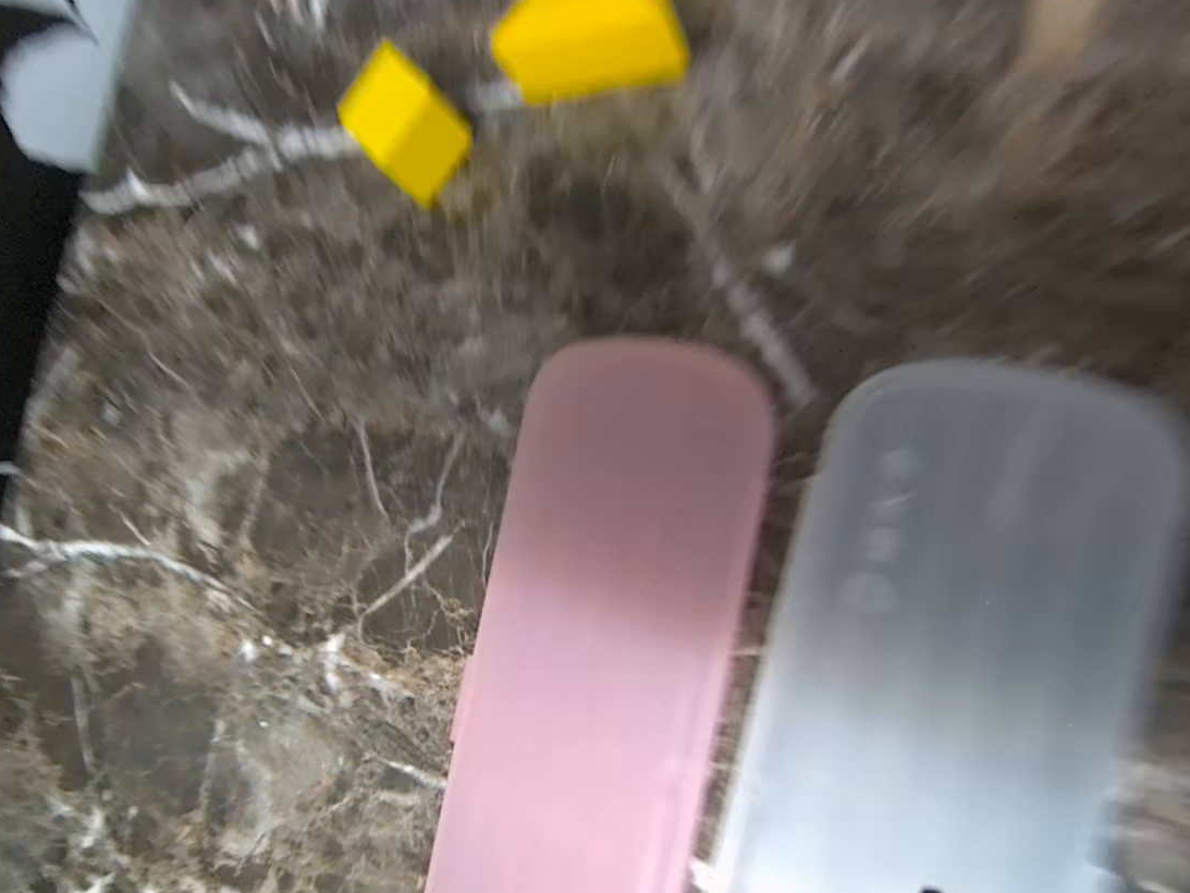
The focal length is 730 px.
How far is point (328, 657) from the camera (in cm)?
27.3
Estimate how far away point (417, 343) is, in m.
0.27
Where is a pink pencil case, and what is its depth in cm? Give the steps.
Pixel: (591, 697)
Opposite edges: (454, 721), (707, 772)
Size in the image = √((707 - 454)² + (772 - 721)²) = 258 px
True size ≈ 8.4 cm
Depth = focal length · true size / size in the image = 730 · 8.4 / 258 = 23.8 cm
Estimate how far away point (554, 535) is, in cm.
23.6
